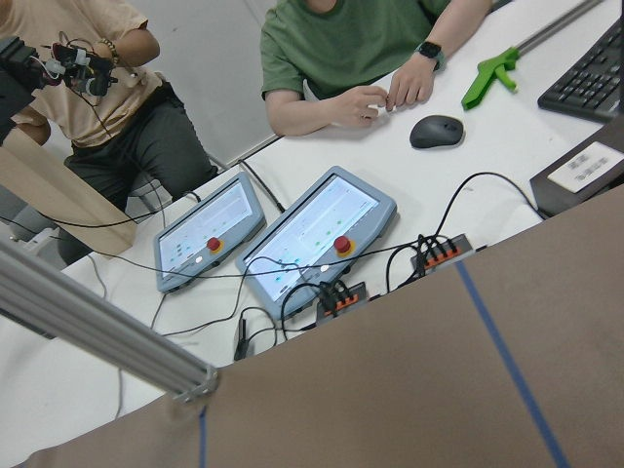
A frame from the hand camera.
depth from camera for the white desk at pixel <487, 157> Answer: From the lens, the white desk at pixel <487, 157> is about 0.780 m away.
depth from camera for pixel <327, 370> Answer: From the lens, pixel <327, 370> is about 0.563 m away.
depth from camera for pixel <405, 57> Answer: From the lens, pixel <405, 57> is about 1.181 m away.
